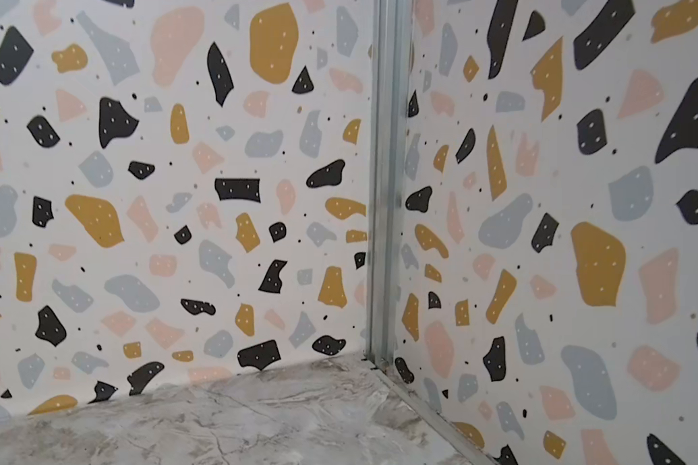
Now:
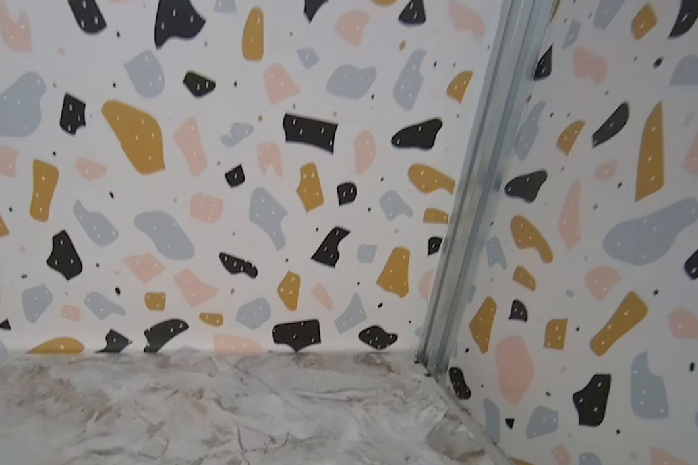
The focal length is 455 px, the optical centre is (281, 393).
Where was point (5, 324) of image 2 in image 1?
[6, 394]
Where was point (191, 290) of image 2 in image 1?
[162, 335]
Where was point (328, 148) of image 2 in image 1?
[256, 199]
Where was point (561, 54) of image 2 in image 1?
[423, 97]
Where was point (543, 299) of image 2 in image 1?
[448, 287]
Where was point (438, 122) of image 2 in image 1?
[341, 162]
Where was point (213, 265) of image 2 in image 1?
[177, 311]
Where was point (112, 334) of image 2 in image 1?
[100, 385]
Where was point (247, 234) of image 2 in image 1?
[201, 279]
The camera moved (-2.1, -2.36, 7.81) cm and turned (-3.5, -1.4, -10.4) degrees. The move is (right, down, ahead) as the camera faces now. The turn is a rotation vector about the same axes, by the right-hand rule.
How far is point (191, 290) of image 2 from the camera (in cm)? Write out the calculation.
Same point in image 1: (162, 335)
Lens distortion: small
With the camera's turn undone = (162, 335) rotated by (3.5, 1.4, 10.4) degrees = (187, 287)
Parallax in x = 187 - 191 = -4 px, too small to triangulate
Estimated depth ~ 48.4 cm
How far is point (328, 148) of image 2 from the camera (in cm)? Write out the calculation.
Same point in image 1: (256, 199)
Lens distortion: small, but non-square pixels can throw off triangulation
Estimated depth ~ 44.0 cm
